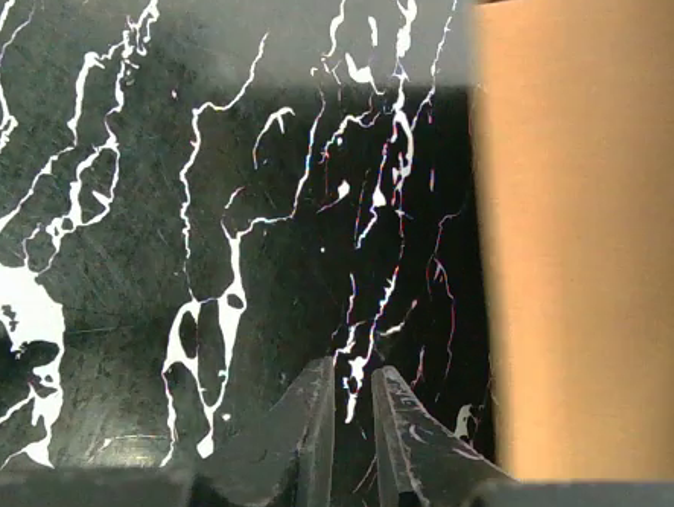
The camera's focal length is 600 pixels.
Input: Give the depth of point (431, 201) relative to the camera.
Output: Approximately 27.4 cm.
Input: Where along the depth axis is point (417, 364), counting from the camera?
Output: Approximately 26.6 cm.
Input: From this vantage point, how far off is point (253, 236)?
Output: Approximately 20.2 cm.
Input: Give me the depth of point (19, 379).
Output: Approximately 14.8 cm.
